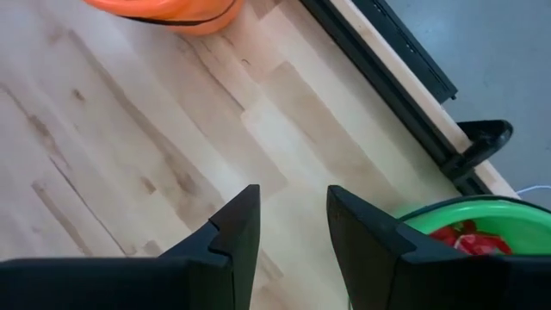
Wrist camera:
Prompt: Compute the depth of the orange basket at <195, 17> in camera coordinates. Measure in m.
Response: 0.241 metres

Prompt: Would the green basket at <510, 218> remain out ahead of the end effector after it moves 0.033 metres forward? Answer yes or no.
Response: Yes

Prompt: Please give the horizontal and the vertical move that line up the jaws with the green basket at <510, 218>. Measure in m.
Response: Right 0.158 metres / down 0.057 metres

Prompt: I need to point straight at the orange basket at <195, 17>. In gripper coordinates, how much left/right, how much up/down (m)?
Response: Left 0.079 metres / up 0.081 metres

